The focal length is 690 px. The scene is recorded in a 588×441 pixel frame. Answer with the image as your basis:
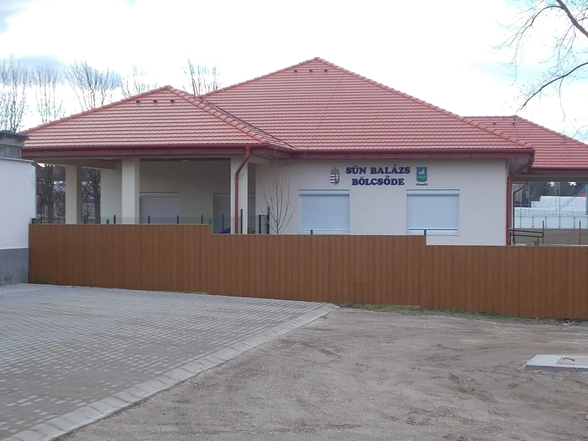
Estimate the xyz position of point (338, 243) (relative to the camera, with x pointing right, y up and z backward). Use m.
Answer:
(1.05, -0.53, -16.04)

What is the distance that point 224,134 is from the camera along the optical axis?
2012 cm

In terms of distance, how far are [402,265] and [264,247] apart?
129 inches

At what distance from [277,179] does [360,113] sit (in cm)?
407

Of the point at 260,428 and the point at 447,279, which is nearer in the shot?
the point at 260,428

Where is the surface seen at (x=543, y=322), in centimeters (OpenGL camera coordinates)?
(541, -221, -1486)

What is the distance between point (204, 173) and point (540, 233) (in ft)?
99.0

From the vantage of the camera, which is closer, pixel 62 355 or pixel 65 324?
pixel 62 355

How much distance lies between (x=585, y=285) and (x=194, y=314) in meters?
8.44

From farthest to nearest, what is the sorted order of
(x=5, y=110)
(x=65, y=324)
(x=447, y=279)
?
(x=5, y=110), (x=447, y=279), (x=65, y=324)

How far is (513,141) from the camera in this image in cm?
2144

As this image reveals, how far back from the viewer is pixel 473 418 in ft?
23.2

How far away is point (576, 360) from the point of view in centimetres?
988

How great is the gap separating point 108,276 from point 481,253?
9.17 m

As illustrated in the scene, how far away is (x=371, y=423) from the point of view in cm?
687

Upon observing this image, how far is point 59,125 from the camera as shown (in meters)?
22.3

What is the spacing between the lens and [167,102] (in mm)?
22778

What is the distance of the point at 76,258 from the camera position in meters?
17.8

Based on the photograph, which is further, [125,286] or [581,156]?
[581,156]

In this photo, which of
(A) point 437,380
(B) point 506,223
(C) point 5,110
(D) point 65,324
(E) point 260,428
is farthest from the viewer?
(C) point 5,110

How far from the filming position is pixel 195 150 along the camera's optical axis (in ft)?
65.0

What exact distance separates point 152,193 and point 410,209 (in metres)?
9.20

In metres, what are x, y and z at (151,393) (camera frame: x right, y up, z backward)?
(-1.60, -1.94, -7.80)
